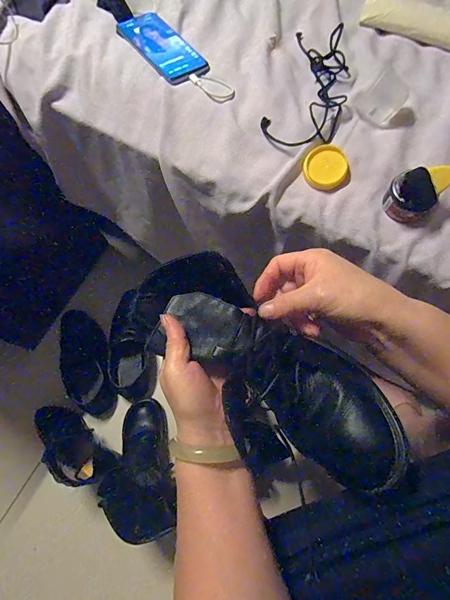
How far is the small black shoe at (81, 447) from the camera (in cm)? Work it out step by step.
Opposite edges: (36, 411), (101, 479)
Real size across the line of sight: about 20.1 cm
Apparent size = sqrt((101 - 36)^2 + (479 - 411)^2) = 94 px
Focal length: about 340 px
Depth = focal length * real size / apparent size = 340 * 20.1 / 94 = 72.7 cm
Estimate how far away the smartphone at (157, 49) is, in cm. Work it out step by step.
Opposite edges: (136, 16), (197, 75)
Real size across the line of sight: about 13.2 cm
Apparent size = sqrt((197 - 136)^2 + (75 - 16)^2) = 85 px
Depth = focal length * real size / apparent size = 340 * 13.2 / 85 = 52.8 cm
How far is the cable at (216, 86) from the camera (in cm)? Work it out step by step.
Opposite edges: (192, 74), (229, 101)
Real size across the line of sight: about 6.7 cm
Apparent size = sqrt((229 - 192)^2 + (101 - 74)^2) = 46 px
Depth = focal length * real size / apparent size = 340 * 6.7 / 46 = 49.5 cm
